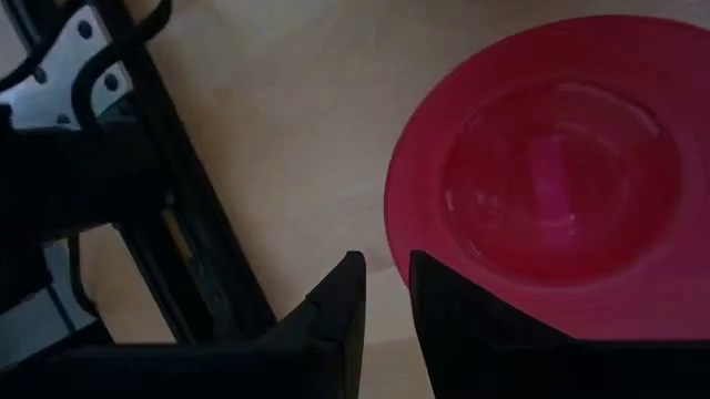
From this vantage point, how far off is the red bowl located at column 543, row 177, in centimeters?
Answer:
15.7 cm
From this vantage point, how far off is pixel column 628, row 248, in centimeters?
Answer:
15.2 cm
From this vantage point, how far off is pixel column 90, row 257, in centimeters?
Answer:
29.8 cm
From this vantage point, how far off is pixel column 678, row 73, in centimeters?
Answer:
12.8 cm
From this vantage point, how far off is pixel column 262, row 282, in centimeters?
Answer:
23.8 cm
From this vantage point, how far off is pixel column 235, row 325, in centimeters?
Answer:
21.6 cm
